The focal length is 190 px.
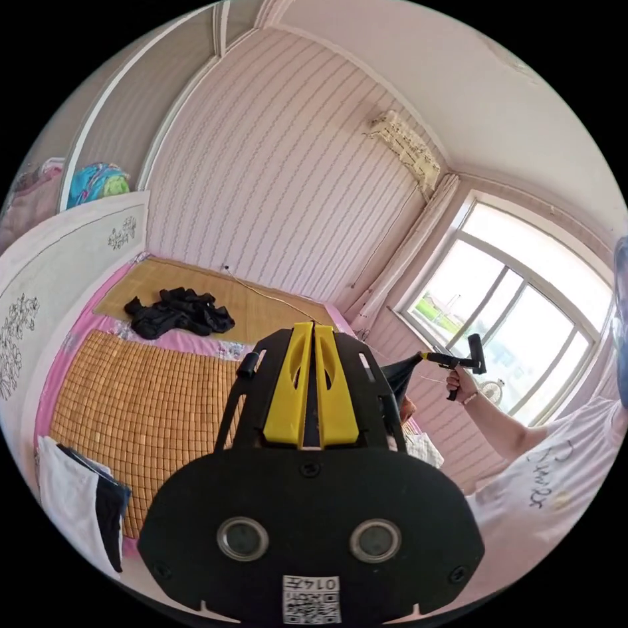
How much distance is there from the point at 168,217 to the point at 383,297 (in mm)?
2662

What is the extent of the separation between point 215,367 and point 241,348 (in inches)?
9.67

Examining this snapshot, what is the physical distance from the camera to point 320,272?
7.348 ft

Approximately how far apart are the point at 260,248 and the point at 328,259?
0.796 meters

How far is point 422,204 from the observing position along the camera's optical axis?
205.4 cm

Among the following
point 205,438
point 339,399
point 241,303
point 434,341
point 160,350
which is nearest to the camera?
point 339,399

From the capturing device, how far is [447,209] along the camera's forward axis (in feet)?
6.222

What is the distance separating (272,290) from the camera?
2.016 m

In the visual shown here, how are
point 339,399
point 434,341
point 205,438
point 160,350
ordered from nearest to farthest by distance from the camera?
point 339,399
point 205,438
point 160,350
point 434,341

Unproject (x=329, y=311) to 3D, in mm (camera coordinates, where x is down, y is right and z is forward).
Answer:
(-34, 203, 2357)

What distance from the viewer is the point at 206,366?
88.5 cm

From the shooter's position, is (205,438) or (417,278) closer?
(205,438)

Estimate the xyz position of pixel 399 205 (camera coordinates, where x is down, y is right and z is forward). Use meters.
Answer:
(-1.371, 1.065, 1.985)

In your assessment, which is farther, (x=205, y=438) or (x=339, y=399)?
(x=205, y=438)

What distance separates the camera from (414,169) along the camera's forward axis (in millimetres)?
1559

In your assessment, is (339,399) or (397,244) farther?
(397,244)

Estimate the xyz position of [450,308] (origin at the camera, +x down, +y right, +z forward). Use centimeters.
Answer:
(-9.0, 166.8, 193.1)

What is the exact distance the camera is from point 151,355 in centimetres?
73.3

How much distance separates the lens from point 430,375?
176.5cm

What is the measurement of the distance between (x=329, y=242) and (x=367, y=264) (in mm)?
657

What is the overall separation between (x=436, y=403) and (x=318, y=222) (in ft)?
7.544

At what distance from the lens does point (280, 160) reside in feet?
4.371

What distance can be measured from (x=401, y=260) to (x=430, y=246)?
44.8 cm
